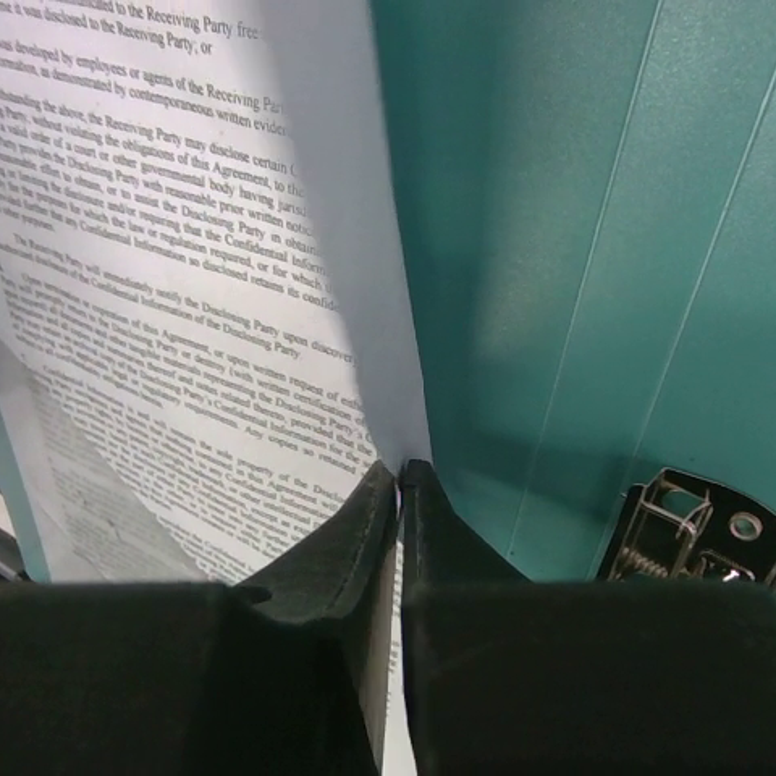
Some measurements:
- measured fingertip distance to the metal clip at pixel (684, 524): 6cm
